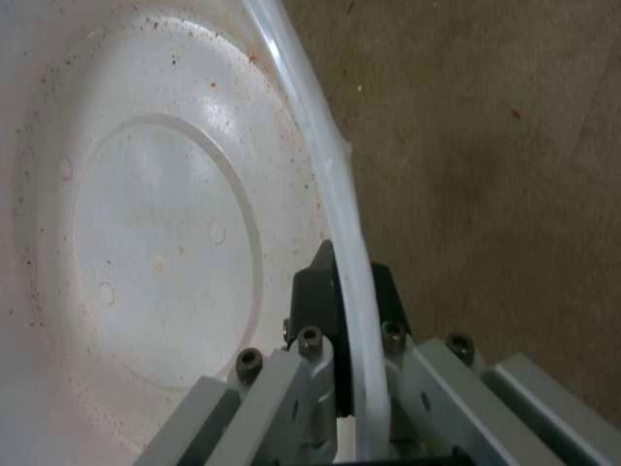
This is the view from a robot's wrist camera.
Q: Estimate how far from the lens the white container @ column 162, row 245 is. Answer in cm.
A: The white container @ column 162, row 245 sits about 19.5 cm away.
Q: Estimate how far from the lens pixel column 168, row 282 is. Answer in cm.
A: Pixel column 168, row 282 sits about 19.9 cm away.
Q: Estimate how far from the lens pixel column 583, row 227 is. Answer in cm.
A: Pixel column 583, row 227 sits about 55.6 cm away.
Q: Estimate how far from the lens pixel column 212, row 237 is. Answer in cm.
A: Pixel column 212, row 237 sits about 18.8 cm away.
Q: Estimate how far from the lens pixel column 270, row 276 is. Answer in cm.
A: Pixel column 270, row 276 sits about 18.4 cm away.
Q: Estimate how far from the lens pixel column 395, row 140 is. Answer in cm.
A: Pixel column 395, row 140 sits about 63.6 cm away.
